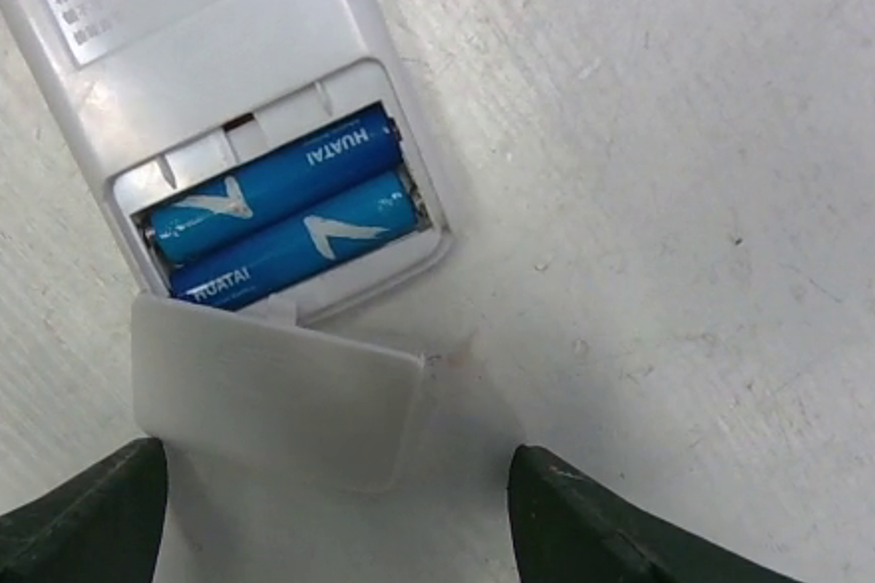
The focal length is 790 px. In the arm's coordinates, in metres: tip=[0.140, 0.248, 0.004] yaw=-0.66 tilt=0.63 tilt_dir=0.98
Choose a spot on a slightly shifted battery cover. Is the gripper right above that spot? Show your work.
Slightly shifted battery cover: at (299, 402)
Spot straight below the gripper: (334, 464)
Offset right in the picture ≈ -0.005 m
Offset up in the picture ≈ 0.016 m
Picture right, in the arm's axes = (cos(yaw), sin(yaw)) = (cos(-0.66), sin(-0.66)) = (0.790, -0.613)
Picture up, in the arm's axes = (-sin(yaw), cos(yaw)) = (0.613, 0.790)
Move = offset right × picture right + offset up × picture up = -0.005 × (0.790, -0.613) + 0.016 × (0.613, 0.790) = (0.006, 0.016) m
Target = tip + move = (0.140, 0.248) + (0.006, 0.016) = (0.146, 0.264) m
Length of the move = √(0.006² + 0.016²) = 0.017 m
Lined up (within 0.02 m)? 0.017 < 0.02, so yes
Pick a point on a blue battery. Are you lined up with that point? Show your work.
Blue battery: at (317, 168)
Spot straight below the gripper: (334, 464)
Offset right in the picture ≈ -0.002 m
Offset up in the picture ≈ 0.054 m
Picture right, in the arm's axes = (cos(yaw), sin(yaw)) = (cos(-0.66), sin(-0.66)) = (0.790, -0.613)
Picture up, in the arm's axes = (-sin(yaw), cos(yaw)) = (0.613, 0.790)
Move = offset right × picture right + offset up × picture up = -0.002 × (0.790, -0.613) + 0.054 × (0.613, 0.790) = (0.032, 0.044) m
Target = tip + move = (0.140, 0.248) + (0.032, 0.044) = (0.172, 0.292) m
Length of the move = √(0.032² + 0.044²) = 0.054 m
Lined up (within 0.02 m)? 0.054 ≥ 0.02, so no
